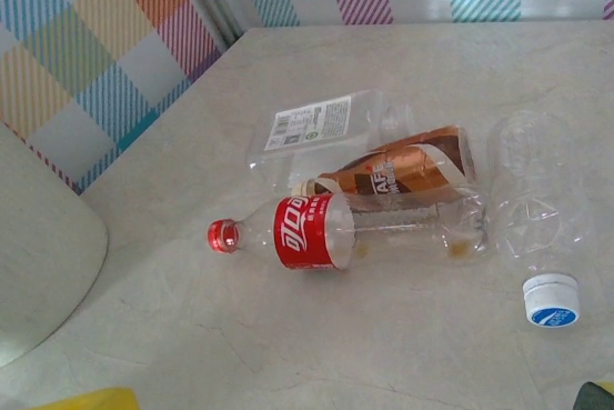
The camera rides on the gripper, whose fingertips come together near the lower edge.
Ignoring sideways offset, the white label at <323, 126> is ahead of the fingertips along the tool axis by 0.362 m.
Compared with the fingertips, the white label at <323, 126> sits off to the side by 0.029 m to the left.
